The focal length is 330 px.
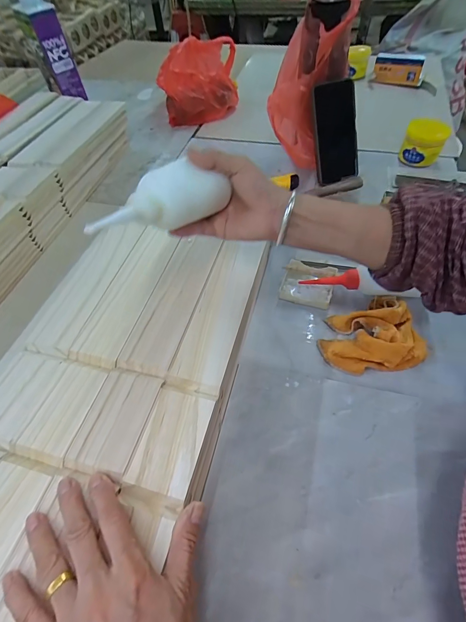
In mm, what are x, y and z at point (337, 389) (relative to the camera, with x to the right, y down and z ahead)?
(128, 95, 400)

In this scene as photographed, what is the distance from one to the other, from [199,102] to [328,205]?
0.65 metres

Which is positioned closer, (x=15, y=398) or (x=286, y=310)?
(x=15, y=398)

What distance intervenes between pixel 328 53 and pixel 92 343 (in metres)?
0.60

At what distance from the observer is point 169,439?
0.29m

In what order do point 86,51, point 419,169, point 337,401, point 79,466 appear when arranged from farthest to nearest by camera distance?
point 86,51 > point 419,169 > point 337,401 > point 79,466

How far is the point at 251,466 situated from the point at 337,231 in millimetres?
264

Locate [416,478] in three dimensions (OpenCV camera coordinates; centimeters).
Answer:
(19.0, 17.3, 34.1)

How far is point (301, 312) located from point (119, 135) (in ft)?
1.98

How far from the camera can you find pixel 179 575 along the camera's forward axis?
0.23 m

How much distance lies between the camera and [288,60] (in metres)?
0.60

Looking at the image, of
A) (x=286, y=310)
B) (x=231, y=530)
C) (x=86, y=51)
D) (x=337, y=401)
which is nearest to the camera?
(x=231, y=530)

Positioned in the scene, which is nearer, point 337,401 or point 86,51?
point 337,401

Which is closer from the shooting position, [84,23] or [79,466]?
[79,466]

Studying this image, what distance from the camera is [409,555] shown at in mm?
304

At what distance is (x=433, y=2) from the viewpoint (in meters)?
1.46

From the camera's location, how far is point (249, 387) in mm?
413

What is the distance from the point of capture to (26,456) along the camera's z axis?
11.83 inches

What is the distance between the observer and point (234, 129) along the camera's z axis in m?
0.84

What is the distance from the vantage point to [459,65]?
159.9cm

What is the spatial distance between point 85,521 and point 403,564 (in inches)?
11.07

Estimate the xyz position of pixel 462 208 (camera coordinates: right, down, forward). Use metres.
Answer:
(0.211, -0.094, 0.301)

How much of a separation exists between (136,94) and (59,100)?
10.55 inches
